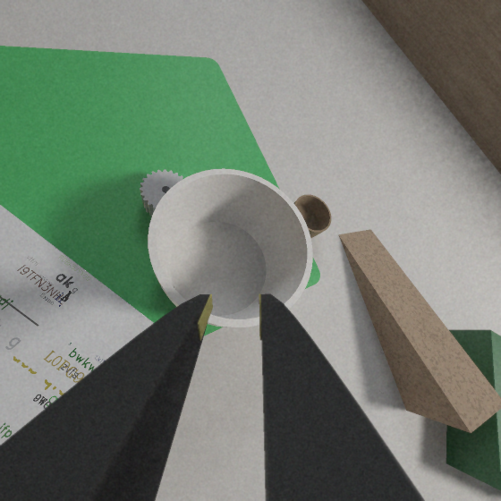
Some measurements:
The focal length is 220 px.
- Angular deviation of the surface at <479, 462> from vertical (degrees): 0°
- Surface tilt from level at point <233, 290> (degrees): 0°
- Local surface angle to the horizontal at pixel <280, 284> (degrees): 85°
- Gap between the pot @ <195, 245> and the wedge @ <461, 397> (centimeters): 9.6 centimetres
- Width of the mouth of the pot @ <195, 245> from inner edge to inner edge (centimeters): 9.8 centimetres
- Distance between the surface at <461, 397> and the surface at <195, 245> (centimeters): 25.4 centimetres
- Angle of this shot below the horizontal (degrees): 64°
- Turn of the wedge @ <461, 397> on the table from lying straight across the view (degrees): 74°
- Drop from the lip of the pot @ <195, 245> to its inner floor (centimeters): 6.4 centimetres
